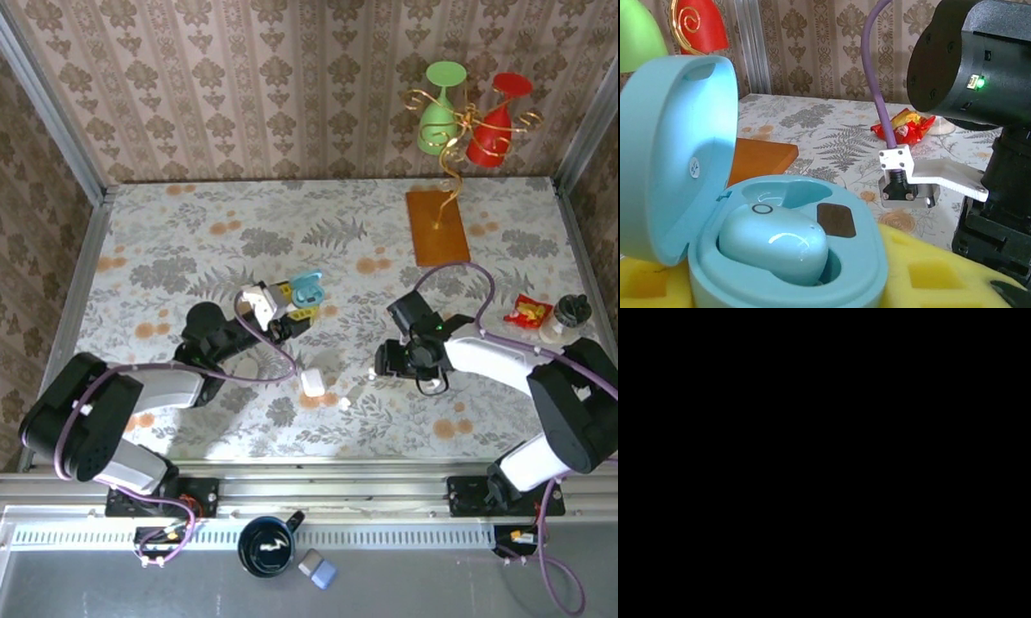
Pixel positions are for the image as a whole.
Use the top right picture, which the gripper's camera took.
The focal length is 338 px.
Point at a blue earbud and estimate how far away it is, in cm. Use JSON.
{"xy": [774, 241], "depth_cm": 5.9}
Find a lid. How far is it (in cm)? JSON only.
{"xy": [664, 149], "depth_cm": 6.8}
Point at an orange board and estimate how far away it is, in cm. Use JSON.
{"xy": [765, 158], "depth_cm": 51.2}
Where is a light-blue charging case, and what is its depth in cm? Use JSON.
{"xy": [790, 305], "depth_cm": 5.0}
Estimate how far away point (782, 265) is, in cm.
5.8
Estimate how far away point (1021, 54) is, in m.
0.17
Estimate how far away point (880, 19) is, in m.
0.68
